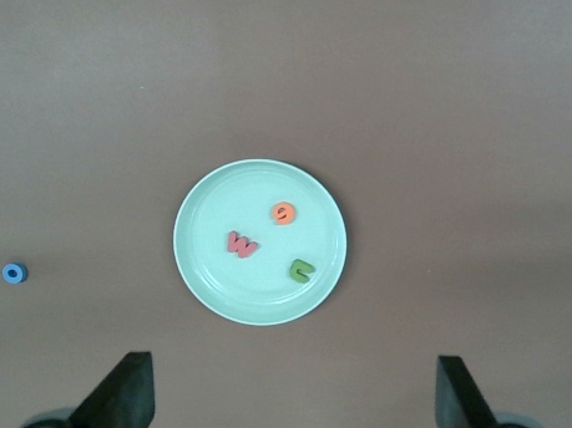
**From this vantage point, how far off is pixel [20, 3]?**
55.5 centimetres

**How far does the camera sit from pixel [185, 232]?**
57.5 centimetres

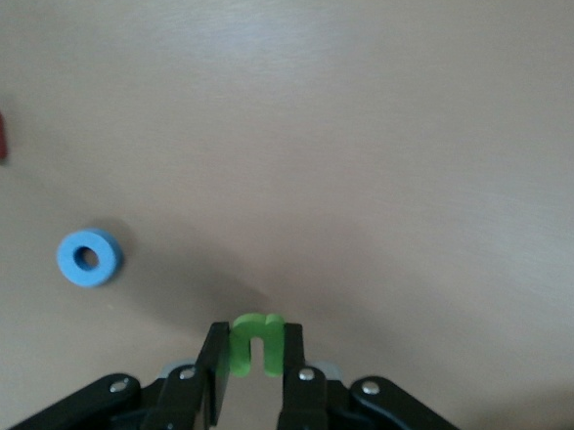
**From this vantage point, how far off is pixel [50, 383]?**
18.1 centimetres

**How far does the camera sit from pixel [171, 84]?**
16.1 centimetres

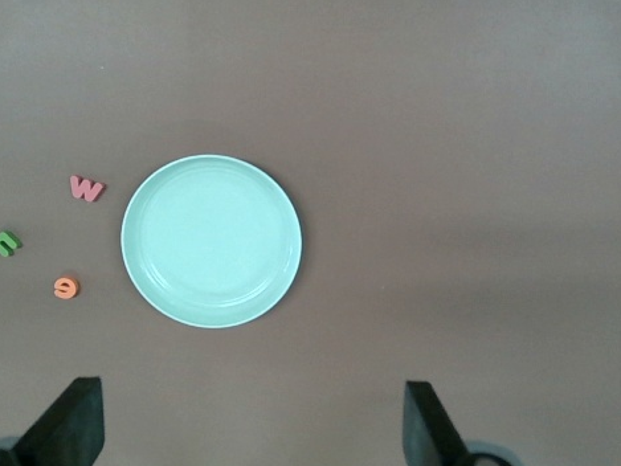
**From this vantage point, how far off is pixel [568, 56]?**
55.0 centimetres

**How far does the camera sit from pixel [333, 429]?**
65.5 centimetres

